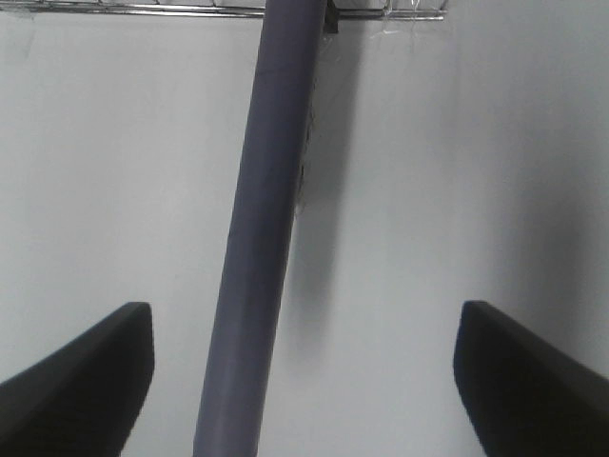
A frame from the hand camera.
- the brush handle seen at (269, 171) horizontal side vs hand: left
- remaining stroke from fingertips to the brush handle seen at (269, 171) (cm): 9.3
- vertical error from the gripper axis to the brush handle seen at (269, 171), wrist view (cm; positive means up): 1.6
